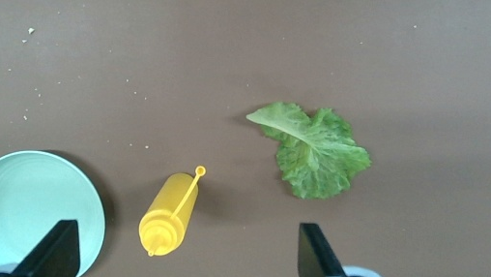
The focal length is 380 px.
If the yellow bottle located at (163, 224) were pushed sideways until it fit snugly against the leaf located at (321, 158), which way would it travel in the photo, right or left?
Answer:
right
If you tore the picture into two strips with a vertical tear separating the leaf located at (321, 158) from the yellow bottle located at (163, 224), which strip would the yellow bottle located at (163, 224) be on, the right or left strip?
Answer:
left
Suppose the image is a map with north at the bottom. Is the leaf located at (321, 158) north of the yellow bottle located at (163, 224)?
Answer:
no
